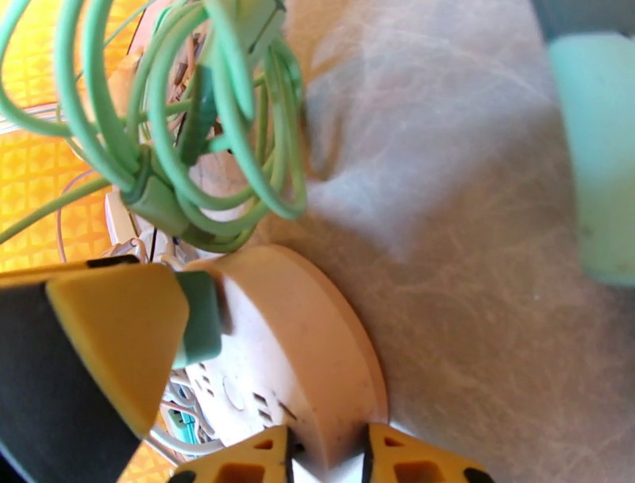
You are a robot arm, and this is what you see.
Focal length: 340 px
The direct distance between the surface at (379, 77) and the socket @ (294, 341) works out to 7.1 centimetres.
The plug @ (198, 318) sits 9.1 centimetres from the camera.
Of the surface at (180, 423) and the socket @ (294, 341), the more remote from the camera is the surface at (180, 423).
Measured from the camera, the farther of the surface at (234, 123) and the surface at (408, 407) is the surface at (408, 407).
